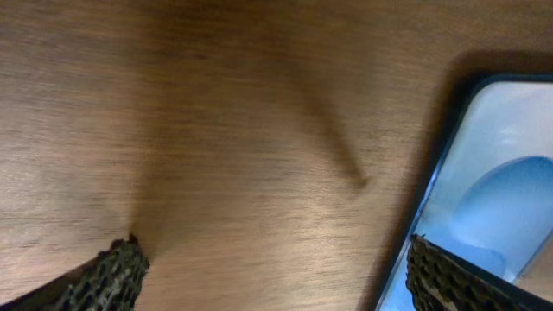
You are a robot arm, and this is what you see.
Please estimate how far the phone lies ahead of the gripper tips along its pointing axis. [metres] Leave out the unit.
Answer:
0.019
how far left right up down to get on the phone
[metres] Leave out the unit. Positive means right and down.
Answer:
[0.084, -0.003]
